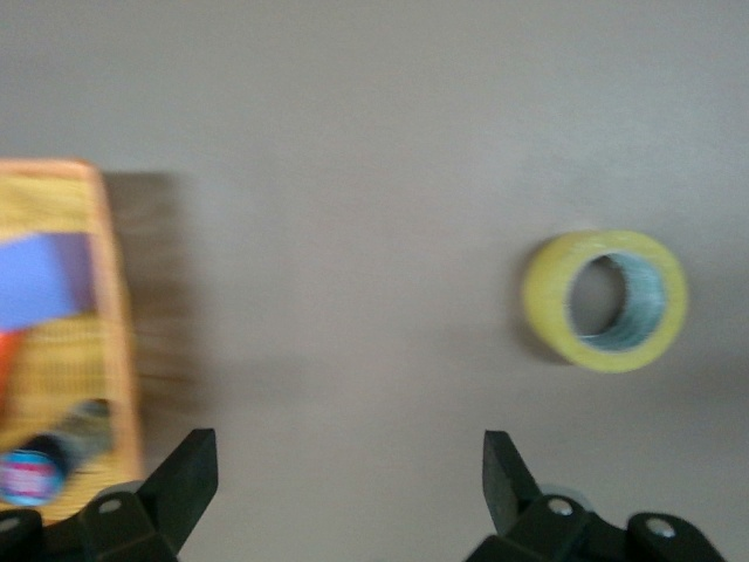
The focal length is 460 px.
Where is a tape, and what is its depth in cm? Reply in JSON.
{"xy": [648, 321], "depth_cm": 36.6}
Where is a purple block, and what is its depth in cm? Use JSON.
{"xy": [45, 268], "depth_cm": 31.6}
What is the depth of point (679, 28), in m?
0.362
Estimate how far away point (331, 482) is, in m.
0.413
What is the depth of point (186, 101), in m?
0.370
